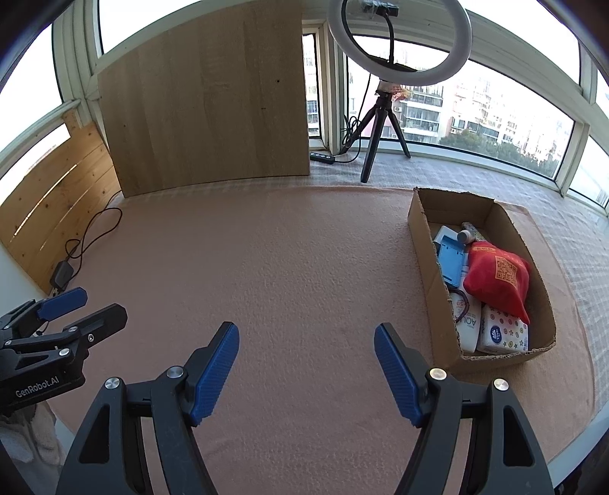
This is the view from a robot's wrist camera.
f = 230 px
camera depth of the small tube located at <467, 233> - 268 millimeters.
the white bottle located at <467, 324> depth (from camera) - 205 millimeters.
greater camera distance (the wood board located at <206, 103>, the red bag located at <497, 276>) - The wood board.
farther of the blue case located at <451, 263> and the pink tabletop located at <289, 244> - The pink tabletop.
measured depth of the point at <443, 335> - 201 millimeters.
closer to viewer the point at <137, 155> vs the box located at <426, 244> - The box located at <426, 244>.
